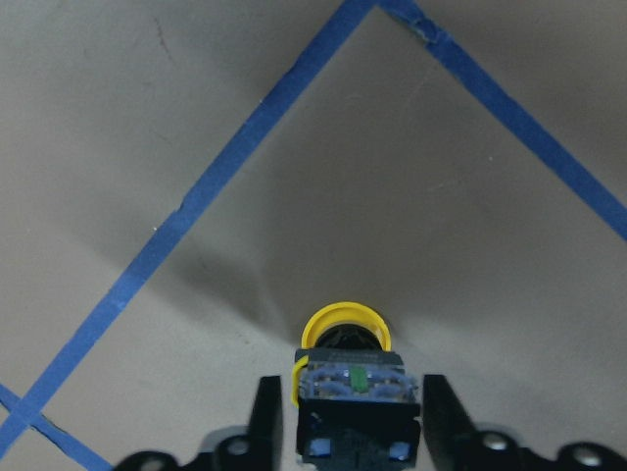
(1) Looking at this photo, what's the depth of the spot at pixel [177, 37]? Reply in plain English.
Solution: About 18 centimeters from the camera.
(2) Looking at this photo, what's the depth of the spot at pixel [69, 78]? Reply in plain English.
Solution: About 18 centimeters from the camera.
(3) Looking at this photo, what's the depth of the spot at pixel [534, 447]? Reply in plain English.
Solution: About 21 centimeters from the camera.
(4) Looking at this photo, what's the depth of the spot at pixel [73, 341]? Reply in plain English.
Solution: About 20 centimeters from the camera.
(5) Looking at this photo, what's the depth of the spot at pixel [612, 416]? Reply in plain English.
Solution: About 21 centimeters from the camera.
